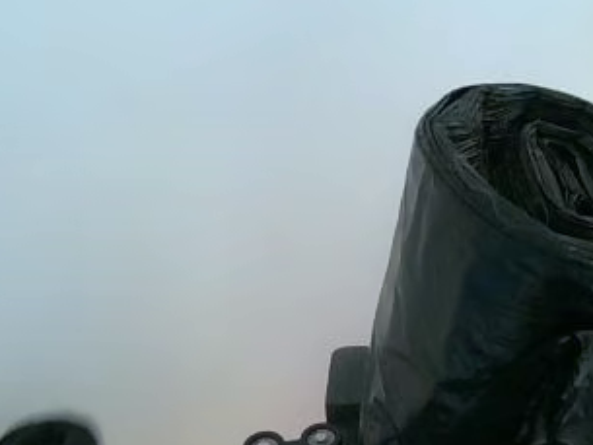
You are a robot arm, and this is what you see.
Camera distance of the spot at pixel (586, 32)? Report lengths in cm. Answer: 45.1 cm
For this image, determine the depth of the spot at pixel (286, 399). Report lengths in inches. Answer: 15.7 in
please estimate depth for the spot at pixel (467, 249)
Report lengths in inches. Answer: 3.7 in
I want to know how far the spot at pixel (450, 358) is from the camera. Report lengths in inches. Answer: 4.1 in
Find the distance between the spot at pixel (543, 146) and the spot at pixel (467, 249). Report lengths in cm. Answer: 3.2 cm
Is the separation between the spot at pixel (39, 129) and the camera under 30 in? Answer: yes
